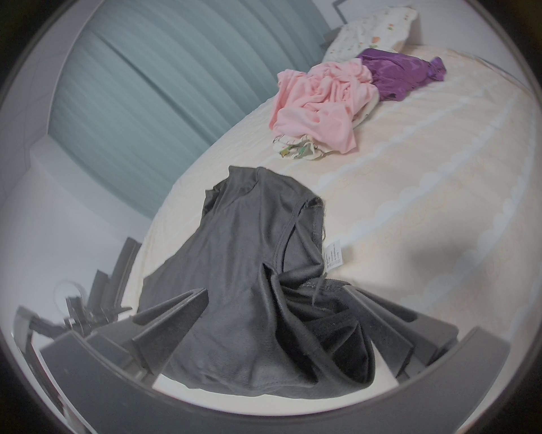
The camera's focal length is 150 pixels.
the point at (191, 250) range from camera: 27.5 cm.
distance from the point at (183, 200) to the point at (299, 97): 60.6 cm.
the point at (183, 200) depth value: 59.9 cm.
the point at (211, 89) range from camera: 100.1 cm.
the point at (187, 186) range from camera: 72.7 cm.
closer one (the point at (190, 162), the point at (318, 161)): The point at (318, 161).
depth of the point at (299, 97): 21.3 cm.
